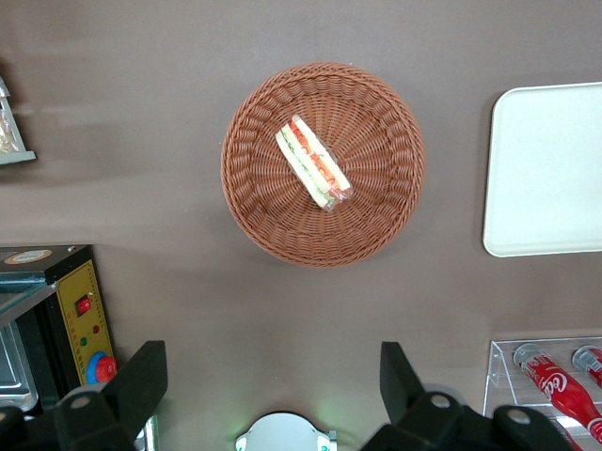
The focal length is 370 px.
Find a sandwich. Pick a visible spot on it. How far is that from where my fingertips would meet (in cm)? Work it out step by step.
Where the fingertips would meet: at (276, 347), depth ≈ 16.3 cm
Sandwich: at (313, 163), depth ≈ 48.2 cm
Forward = object depth − fingertip depth = 48.2 − 16.3 = 31.9 cm
Right of the fingertips ≈ 2.5 cm
Down from the fingertips ≈ -14.0 cm
Total distance = √(forward² + right² + down²) = √(31.9² + 2.5² + (-14.0)²) = 34.9 cm
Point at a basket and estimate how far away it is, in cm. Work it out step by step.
Pixel: (254, 207)
Edges: (221, 165), (424, 165)
Size in the image = 424 − 221 = 203 px
Physical size ≈ 29.0 cm
Distance from the camera = focal length × physical size ÷ size in the image = 370 × 29.0 ÷ 203 = 52.9 cm
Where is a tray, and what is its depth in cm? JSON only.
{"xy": [546, 178], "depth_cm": 57.6}
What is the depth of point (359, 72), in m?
0.481
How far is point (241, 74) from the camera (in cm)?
53.9
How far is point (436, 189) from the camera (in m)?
0.585
